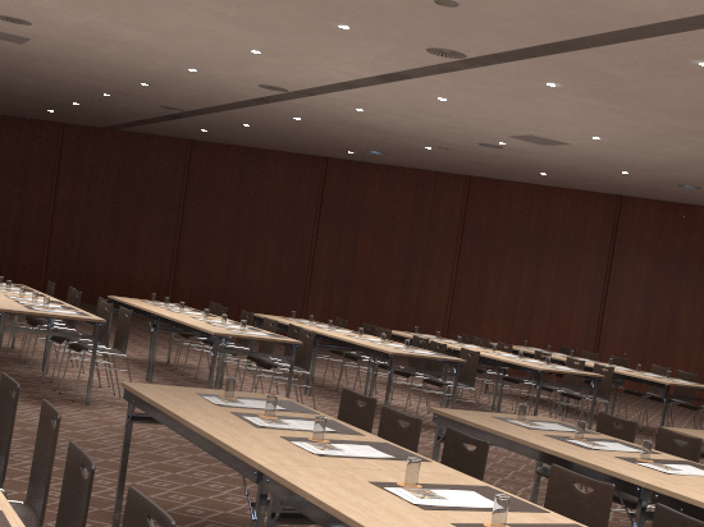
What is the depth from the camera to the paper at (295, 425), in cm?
572.5
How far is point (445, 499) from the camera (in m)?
4.377
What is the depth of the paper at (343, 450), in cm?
516.5
